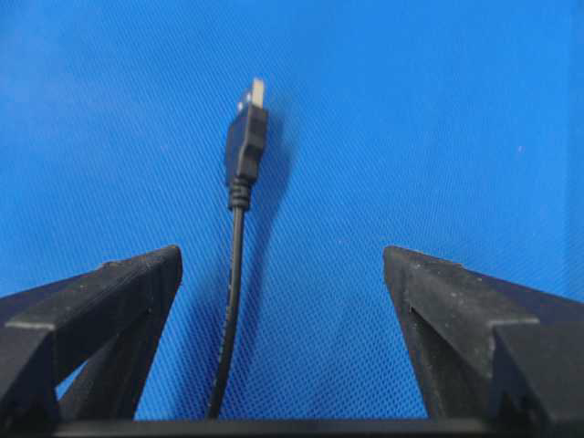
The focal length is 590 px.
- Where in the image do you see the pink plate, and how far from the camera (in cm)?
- I can't tell, because I don't see any pink plate.
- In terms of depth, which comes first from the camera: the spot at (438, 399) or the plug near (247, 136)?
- Closer: the spot at (438, 399)
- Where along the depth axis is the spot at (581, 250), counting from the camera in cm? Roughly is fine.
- Its depth is about 18cm.
